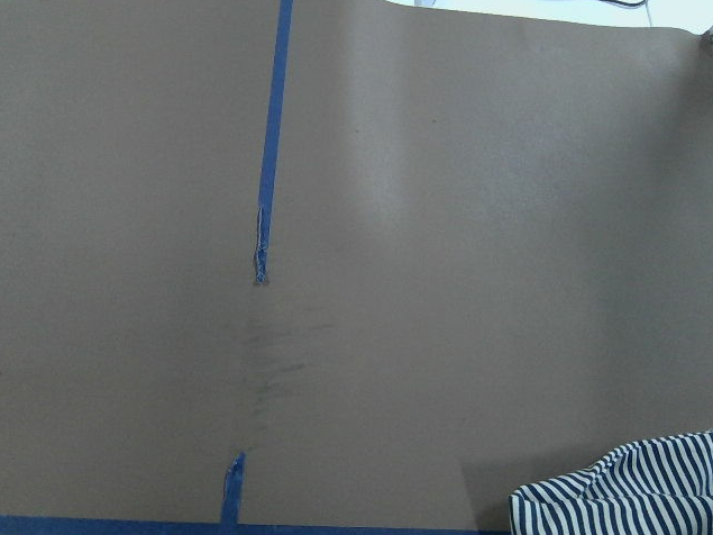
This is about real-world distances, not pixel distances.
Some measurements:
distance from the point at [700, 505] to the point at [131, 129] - 43 cm
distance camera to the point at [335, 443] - 31 cm
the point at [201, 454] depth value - 30 cm
